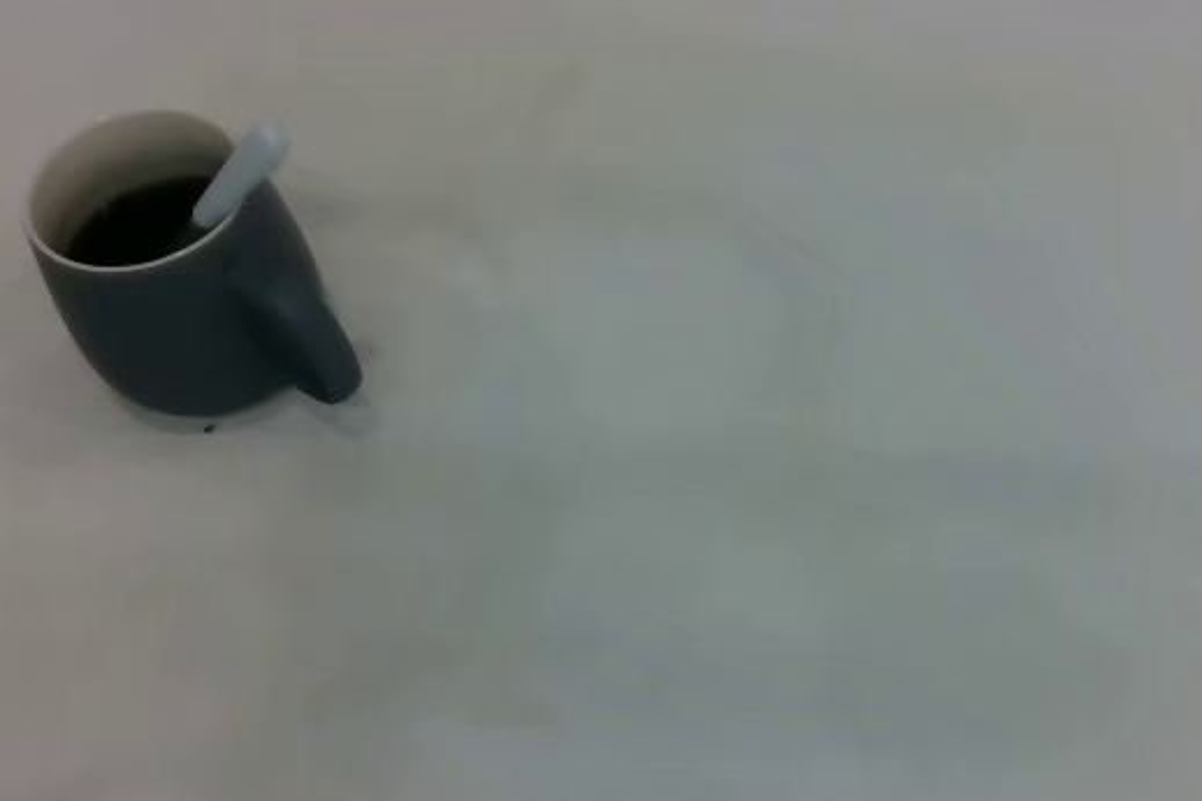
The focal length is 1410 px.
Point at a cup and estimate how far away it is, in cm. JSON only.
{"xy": [161, 300], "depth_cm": 49.7}
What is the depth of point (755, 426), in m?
0.570
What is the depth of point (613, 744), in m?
0.502
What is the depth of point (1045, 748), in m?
0.505
